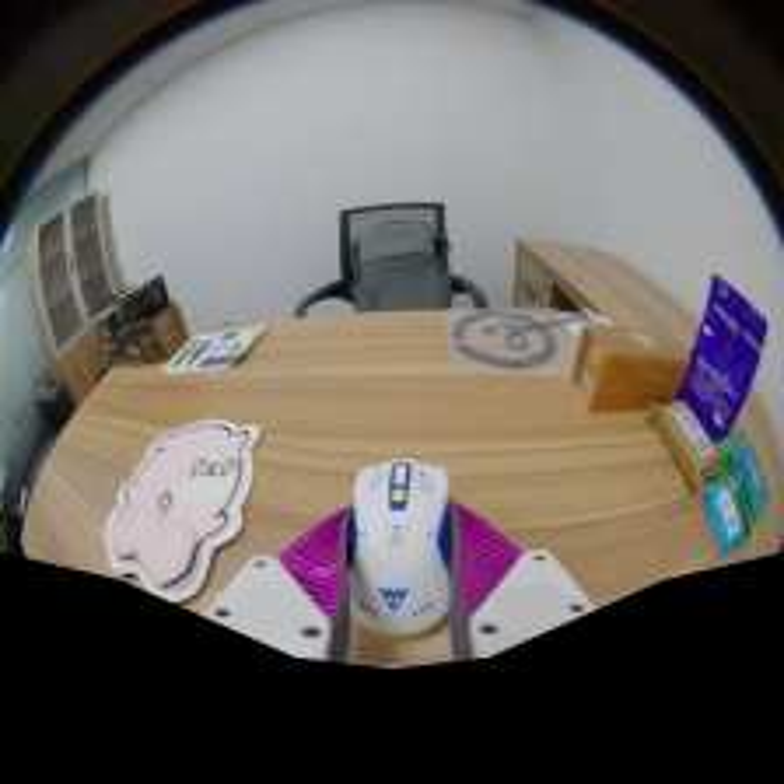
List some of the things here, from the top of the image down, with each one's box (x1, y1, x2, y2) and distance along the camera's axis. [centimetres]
- black office chair: [294, 203, 486, 318], 104.0 cm
- small brown box: [150, 301, 189, 357], 51.8 cm
- brown cardboard box: [119, 304, 189, 364], 49.0 cm
- small brown box: [574, 326, 690, 413], 25.6 cm
- pink pig mouse pad: [105, 420, 259, 602], 25.0 cm

